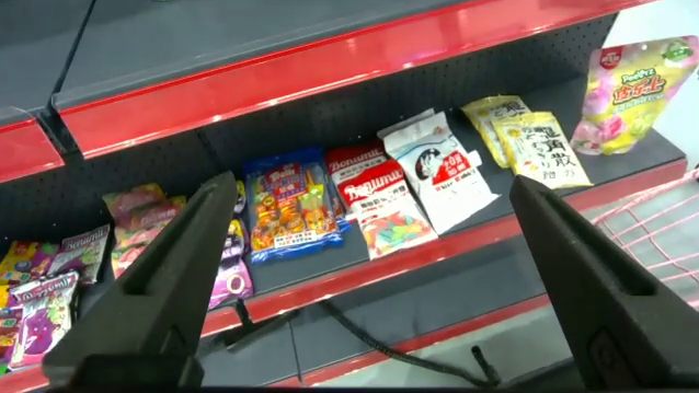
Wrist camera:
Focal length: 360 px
distance point x=91, y=112 to point x=603, y=199 (m): 0.800
point x=91, y=112 or the snack bags near x=382, y=201 nearer camera: point x=91, y=112
depth reading for point x=603, y=199 (m): 0.683
the snack bags near x=382, y=201 → point x=389, y=249 length (m): 0.086
closer one (point x=389, y=249, point x=281, y=368): point x=389, y=249
point x=645, y=221 depth (m): 1.121
